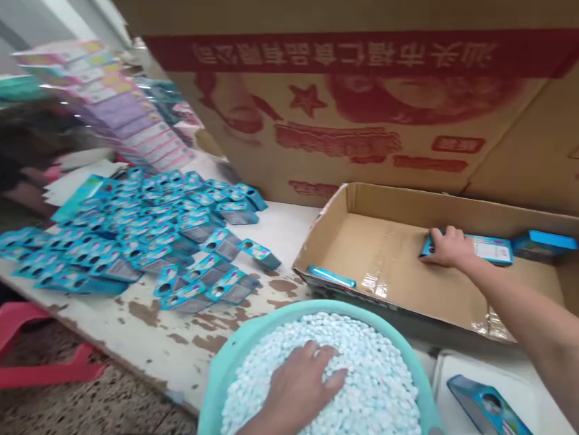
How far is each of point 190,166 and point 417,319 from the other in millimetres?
951

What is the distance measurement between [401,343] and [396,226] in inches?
13.38

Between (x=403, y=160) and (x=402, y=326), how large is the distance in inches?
16.78

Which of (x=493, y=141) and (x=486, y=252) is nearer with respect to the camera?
(x=493, y=141)

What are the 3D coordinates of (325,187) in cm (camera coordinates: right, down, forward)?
(9.4, -10.0, 55.4)

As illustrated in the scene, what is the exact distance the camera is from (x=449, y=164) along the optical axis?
0.351 meters

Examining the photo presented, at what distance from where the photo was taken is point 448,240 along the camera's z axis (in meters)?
0.418

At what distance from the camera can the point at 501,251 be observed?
419mm

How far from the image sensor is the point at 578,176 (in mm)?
270

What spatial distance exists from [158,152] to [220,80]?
586 mm

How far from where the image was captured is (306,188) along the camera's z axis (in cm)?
59.3

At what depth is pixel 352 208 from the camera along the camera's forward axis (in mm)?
591

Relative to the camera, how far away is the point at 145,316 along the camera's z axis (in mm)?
575

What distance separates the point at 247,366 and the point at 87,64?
36.16 inches

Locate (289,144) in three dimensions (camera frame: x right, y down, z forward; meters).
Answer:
(0.004, -0.196, 0.449)

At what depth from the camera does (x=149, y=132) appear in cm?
81.2

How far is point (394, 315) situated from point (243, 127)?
0.569 meters

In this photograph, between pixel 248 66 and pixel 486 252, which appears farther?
pixel 486 252

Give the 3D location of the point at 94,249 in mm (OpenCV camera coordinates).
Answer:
(-442, 96, 623)

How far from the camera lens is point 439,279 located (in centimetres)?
45.9
